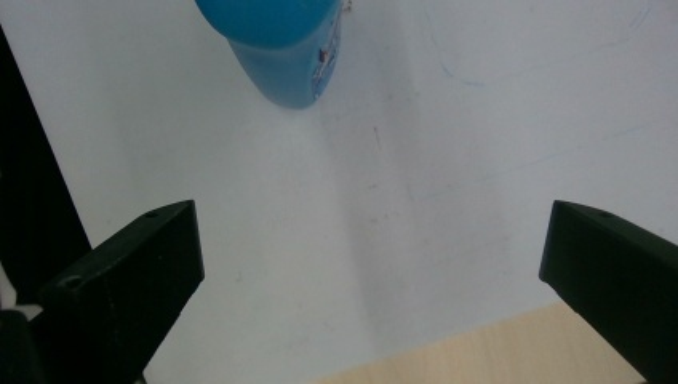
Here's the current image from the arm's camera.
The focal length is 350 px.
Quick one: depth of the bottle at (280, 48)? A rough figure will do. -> 12 cm
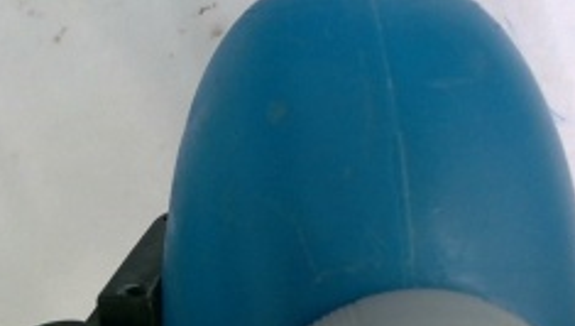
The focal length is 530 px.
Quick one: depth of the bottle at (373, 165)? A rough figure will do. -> 7 cm
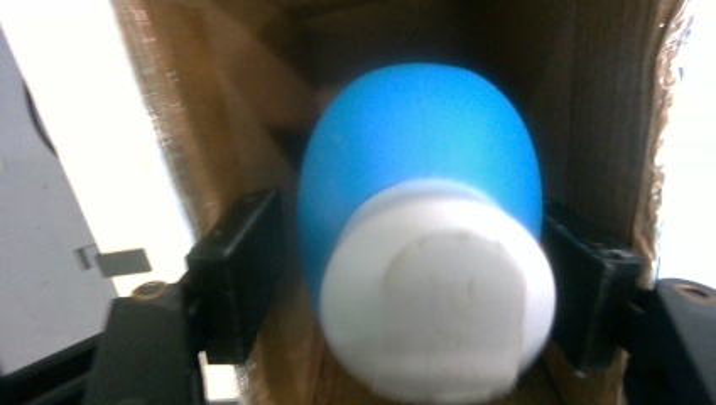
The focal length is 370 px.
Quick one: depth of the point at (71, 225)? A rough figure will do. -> 104 cm
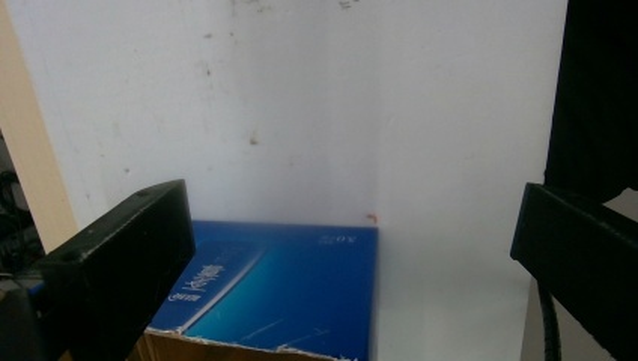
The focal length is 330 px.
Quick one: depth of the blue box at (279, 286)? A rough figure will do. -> 23 cm
